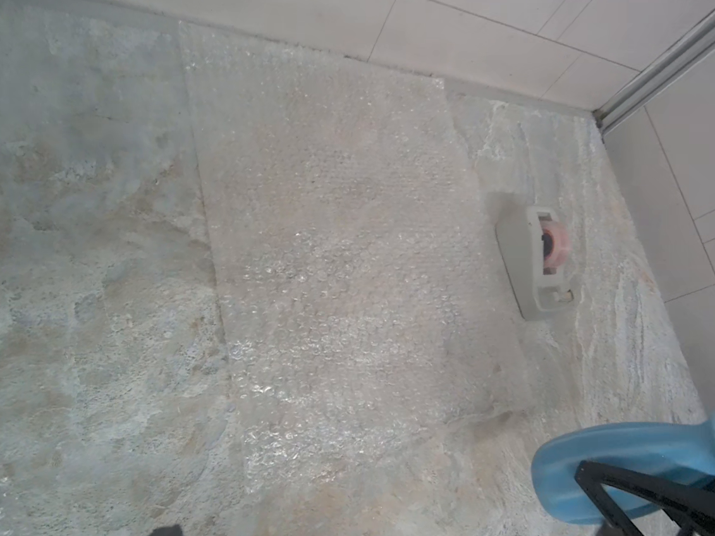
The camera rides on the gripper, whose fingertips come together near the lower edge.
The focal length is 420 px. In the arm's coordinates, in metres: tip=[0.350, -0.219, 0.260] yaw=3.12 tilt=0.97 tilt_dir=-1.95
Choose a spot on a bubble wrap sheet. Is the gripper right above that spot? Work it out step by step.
Bubble wrap sheet: pixel (344, 231)
Going straight down, the gripper lands at: (235, 506)
Offset right in the image ≈ 0.066 m
Offset up in the image ≈ 0.218 m
Image right, in the arm's axes = (cos(yaw), sin(yaw)) = (cos(3.12), sin(3.12)) = (-1.000, 0.022)
Image up, in the arm's axes = (-sin(yaw), cos(yaw)) = (-0.022, -1.000)
Move = offset right · image right + offset up · image up = 0.066 · (-1.000, 0.022) + 0.218 · (-0.022, -1.000) = (-0.071, -0.217) m
New position = tip + move = (0.350, -0.219) + (-0.071, -0.217) = (0.279, -0.436) m
Length of the move = √((-0.071)² + (-0.217)²) = 0.228 m
Lined up (within 0.02 m)? 0.228 ≥ 0.02, so no
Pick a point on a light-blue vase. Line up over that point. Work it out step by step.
Light-blue vase: pixel (641, 459)
Going straight down, the gripper lands at: (235, 506)
Offset right in the image ≈ 0.228 m
Offset up in the image ≈ 0.025 m
Image right, in the arm's axes = (cos(yaw), sin(yaw)) = (cos(3.12), sin(3.12)) = (-1.000, 0.022)
Image up, in the arm's axes = (-sin(yaw), cos(yaw)) = (-0.022, -1.000)
Move = offset right · image right + offset up · image up = 0.228 · (-1.000, 0.022) + 0.025 · (-0.022, -1.000) = (-0.229, -0.020) m
New position = tip + move = (0.350, -0.219) + (-0.229, -0.020) = (0.121, -0.239) m
Length of the move = √((-0.229)² + (-0.020)²) = 0.230 m
Already lined up (within 0.02 m)? 0.230 ≥ 0.02, so no
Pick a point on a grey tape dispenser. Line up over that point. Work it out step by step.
Grey tape dispenser: pixel (537, 256)
Going straight down, the gripper lands at: (235, 506)
Offset right in the image ≈ 0.273 m
Offset up in the image ≈ 0.224 m
Image right, in the arm's axes = (cos(yaw), sin(yaw)) = (cos(3.12), sin(3.12)) = (-1.000, 0.022)
Image up, in the arm's axes = (-sin(yaw), cos(yaw)) = (-0.022, -1.000)
Move = offset right · image right + offset up · image up = 0.273 · (-1.000, 0.022) + 0.224 · (-0.022, -1.000) = (-0.278, -0.218) m
New position = tip + move = (0.350, -0.219) + (-0.278, -0.218) = (0.072, -0.437) m
Length of the move = √((-0.278)² + (-0.218)²) = 0.353 m
Already lined up (within 0.02 m)? 0.353 ≥ 0.02, so no
